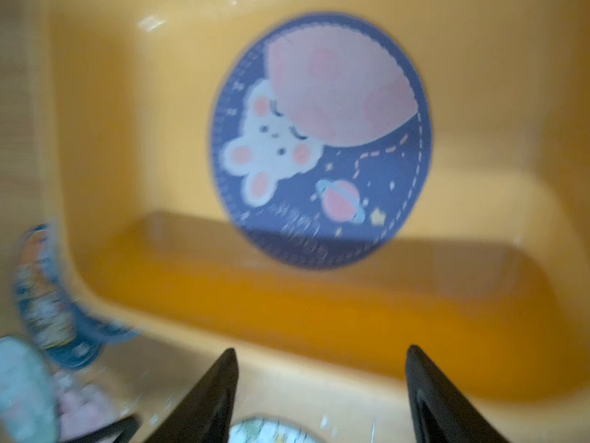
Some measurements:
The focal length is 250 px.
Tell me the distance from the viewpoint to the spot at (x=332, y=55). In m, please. Along the camera's viewing axis, the spot at (x=332, y=55) is 0.180 m out.
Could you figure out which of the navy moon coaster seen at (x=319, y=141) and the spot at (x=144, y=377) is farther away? Of the navy moon coaster seen at (x=319, y=141) and the spot at (x=144, y=377), the one farther from the camera is the spot at (x=144, y=377).
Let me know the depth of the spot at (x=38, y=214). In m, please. From where the picture was taken, the spot at (x=38, y=214) is about 0.351 m away.
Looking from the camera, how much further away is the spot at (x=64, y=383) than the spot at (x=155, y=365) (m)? From the viewpoint, the spot at (x=64, y=383) is farther than the spot at (x=155, y=365) by approximately 0.073 m.
